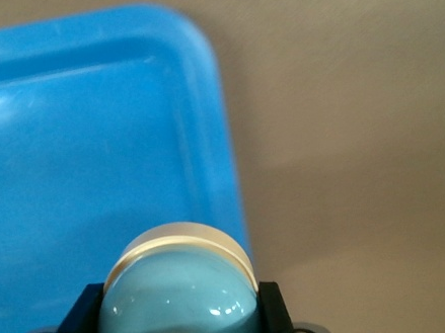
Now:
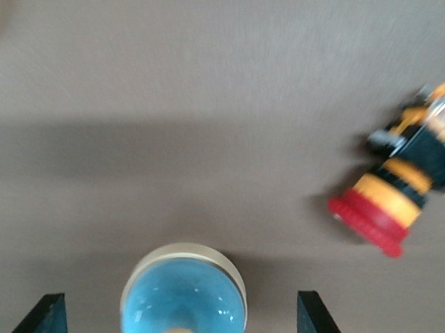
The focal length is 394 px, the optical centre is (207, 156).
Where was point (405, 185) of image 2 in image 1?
out of view
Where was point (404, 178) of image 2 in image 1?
out of view
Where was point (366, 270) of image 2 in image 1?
out of view
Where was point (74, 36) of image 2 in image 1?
out of view
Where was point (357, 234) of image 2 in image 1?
out of view
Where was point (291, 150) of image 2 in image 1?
out of view
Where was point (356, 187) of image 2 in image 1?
out of view
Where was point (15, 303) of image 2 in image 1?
[431, 132]
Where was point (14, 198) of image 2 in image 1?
[423, 34]
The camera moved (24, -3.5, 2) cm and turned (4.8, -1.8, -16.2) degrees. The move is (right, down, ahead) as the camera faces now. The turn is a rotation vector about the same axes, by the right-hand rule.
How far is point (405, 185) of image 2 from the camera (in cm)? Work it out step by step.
Same point in image 1: out of view, so can't triangulate
Estimated depth ≈ 16.5 cm
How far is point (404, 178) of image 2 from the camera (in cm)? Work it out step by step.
Same point in image 1: out of view, so can't triangulate
Estimated depth ≈ 16.6 cm
